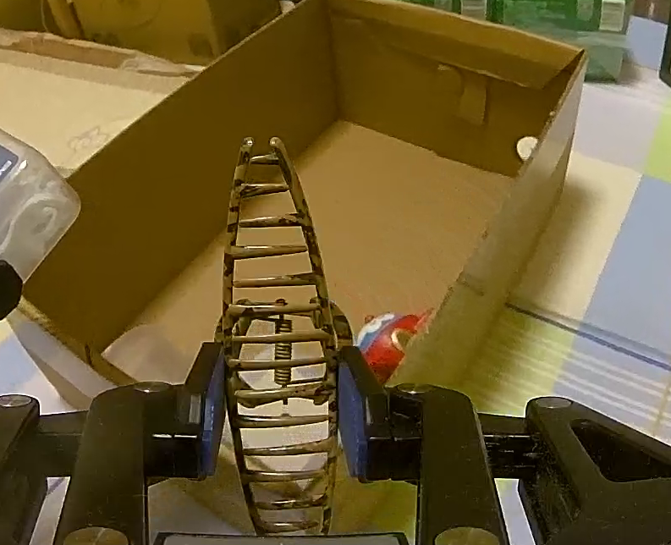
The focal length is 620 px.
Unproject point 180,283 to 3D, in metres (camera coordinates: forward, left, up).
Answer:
(0.442, 0.109, -0.008)

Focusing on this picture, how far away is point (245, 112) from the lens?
440mm

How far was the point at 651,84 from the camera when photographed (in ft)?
1.830

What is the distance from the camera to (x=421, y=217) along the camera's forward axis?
1.531ft

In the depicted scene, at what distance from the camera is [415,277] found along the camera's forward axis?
1.417 feet

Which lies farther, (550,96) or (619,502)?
(550,96)

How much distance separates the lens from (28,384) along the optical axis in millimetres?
391

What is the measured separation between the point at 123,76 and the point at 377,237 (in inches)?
35.96

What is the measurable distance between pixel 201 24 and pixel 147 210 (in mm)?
911

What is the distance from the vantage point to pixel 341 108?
1.775 feet

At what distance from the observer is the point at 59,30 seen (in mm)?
1310

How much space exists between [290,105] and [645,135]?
0.315 metres

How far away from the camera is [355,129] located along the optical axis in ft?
1.769

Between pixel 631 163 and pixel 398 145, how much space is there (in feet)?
0.663

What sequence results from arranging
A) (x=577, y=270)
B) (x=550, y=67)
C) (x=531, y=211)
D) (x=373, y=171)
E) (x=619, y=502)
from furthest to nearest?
(x=373, y=171), (x=577, y=270), (x=550, y=67), (x=531, y=211), (x=619, y=502)

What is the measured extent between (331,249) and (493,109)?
6.22 inches

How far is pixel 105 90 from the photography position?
1.144m

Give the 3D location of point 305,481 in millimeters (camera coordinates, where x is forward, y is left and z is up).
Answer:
(131, 6, -45)

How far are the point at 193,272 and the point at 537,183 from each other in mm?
244

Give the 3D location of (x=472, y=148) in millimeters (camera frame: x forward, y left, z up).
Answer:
(486, -109, 96)

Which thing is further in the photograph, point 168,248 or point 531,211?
point 168,248

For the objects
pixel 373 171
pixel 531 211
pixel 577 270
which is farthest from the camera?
pixel 373 171

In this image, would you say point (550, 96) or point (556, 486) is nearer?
point (556, 486)
